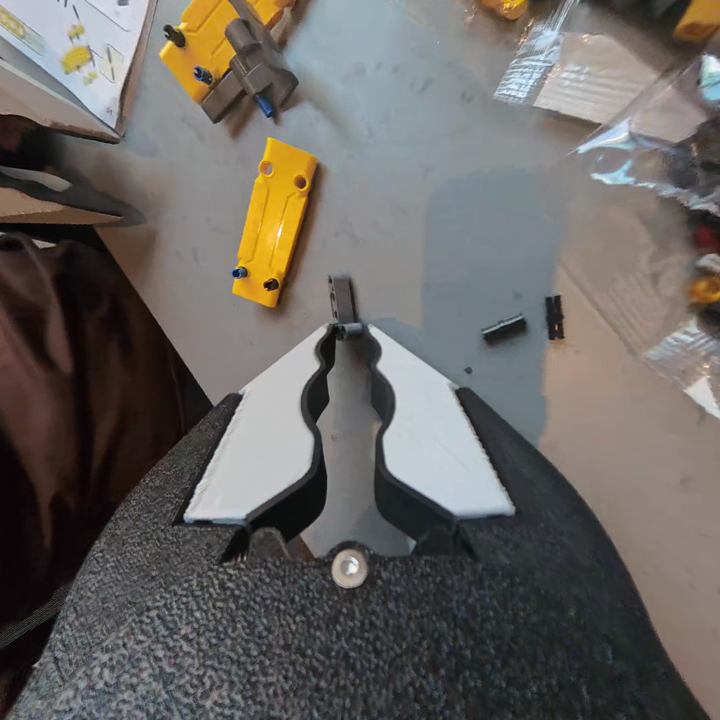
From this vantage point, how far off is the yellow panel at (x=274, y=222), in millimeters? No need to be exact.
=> 152
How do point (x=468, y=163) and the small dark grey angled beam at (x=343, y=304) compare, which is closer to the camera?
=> point (x=468, y=163)
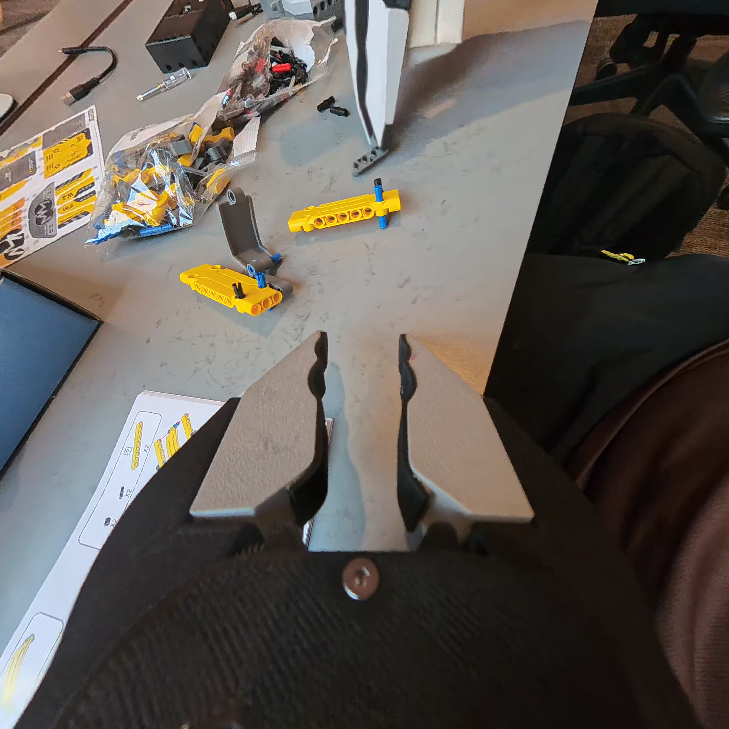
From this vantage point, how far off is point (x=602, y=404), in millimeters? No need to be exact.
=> 206
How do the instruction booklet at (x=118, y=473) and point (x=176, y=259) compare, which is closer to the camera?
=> instruction booklet at (x=118, y=473)
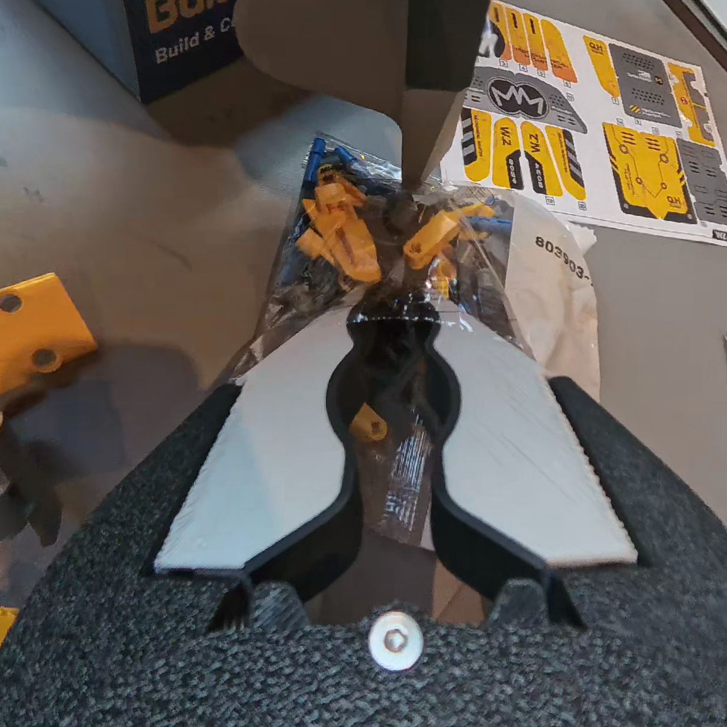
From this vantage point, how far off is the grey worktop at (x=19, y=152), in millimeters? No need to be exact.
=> 152
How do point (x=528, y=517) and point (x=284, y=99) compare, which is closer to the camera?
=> point (x=528, y=517)
